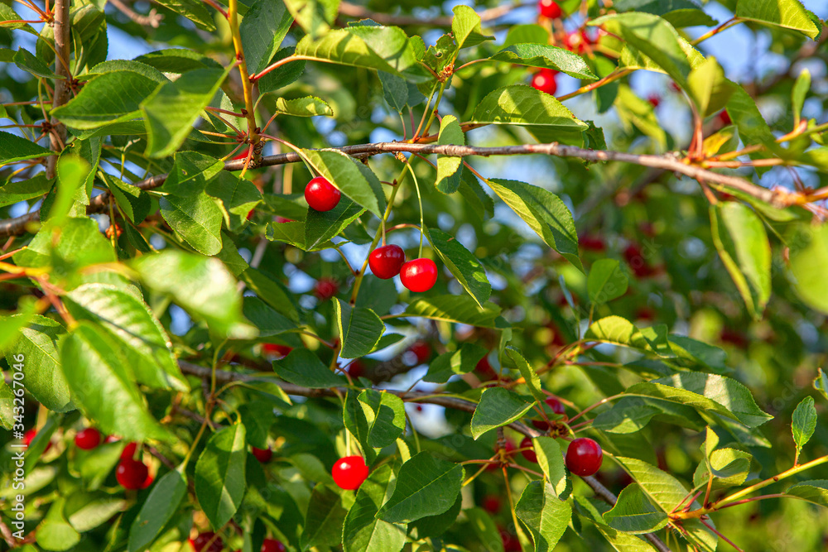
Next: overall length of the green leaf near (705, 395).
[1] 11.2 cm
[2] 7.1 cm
[2] 7.1 cm
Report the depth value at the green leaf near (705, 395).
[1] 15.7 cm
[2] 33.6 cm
[2] 33.6 cm
